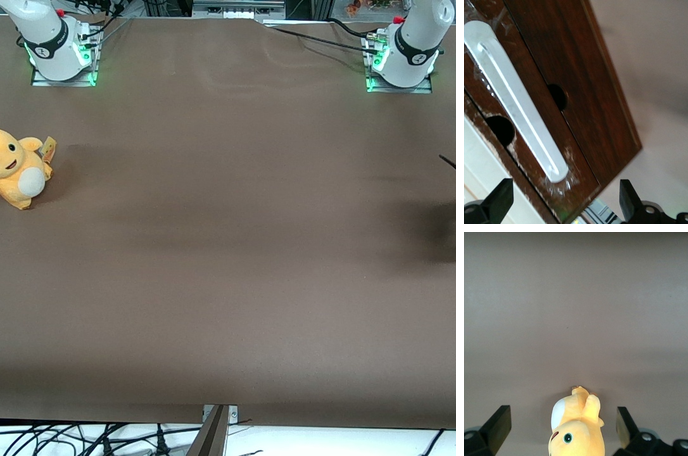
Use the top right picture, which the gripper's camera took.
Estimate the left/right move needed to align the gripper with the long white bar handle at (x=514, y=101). 2.3 in left
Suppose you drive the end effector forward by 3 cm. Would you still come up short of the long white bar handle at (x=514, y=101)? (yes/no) yes
